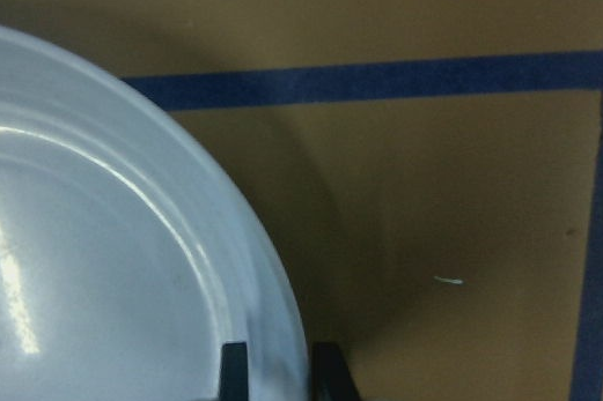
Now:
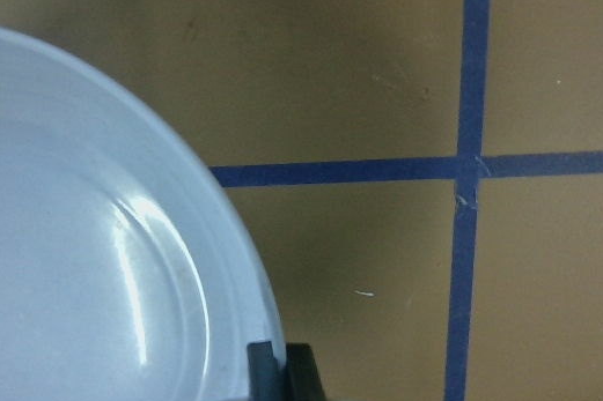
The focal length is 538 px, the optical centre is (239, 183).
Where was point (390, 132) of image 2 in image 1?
[501, 9]
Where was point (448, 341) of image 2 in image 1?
[576, 355]
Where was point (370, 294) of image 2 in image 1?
[458, 281]
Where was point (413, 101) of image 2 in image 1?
out of view
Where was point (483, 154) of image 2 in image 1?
out of view
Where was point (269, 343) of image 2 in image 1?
on the gripper
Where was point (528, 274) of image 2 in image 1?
out of view
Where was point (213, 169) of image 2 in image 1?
[209, 77]
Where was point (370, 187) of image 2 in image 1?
[465, 104]
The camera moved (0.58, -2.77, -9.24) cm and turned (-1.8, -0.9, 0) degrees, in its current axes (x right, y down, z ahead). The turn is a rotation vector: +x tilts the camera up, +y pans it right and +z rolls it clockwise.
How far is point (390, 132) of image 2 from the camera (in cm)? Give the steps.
In image 1: (501, 9)
Lens distortion: small
Corrected for the turn = (501, 9) rotated by (1.8, 0.9, 0) degrees = (514, -11)
Shift in y = -11 - 132 = -143 px
Pixels from centre = -11 - 183 = -194 px
Depth = (focal length * move down - pixels from centre * move ahead) / shift = (538 * (-2.77) - (-194) * (-9.24)) / (-143) = (-1490.26 - 1792.56) / (-143) = -3282.82 / (-143) = 23.0 cm
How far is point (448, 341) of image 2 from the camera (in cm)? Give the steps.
In image 1: (576, 355)
Lens distortion: small
Corrected for the turn = (576, 355) rotated by (1.8, 0.9, 0) degrees = (585, 338)
Shift in x = 585 - 448 = 137 px
Pixels from centre = 585 - 239 = 346 px
Depth = (focal length * move right - pixels from centre * move ahead) / shift = (538 * 0.58 - 346 * (-9.24)) / 137 = (312.04 - (-3197.04)) / 137 = 3509.08 / 137 = 25.6 cm
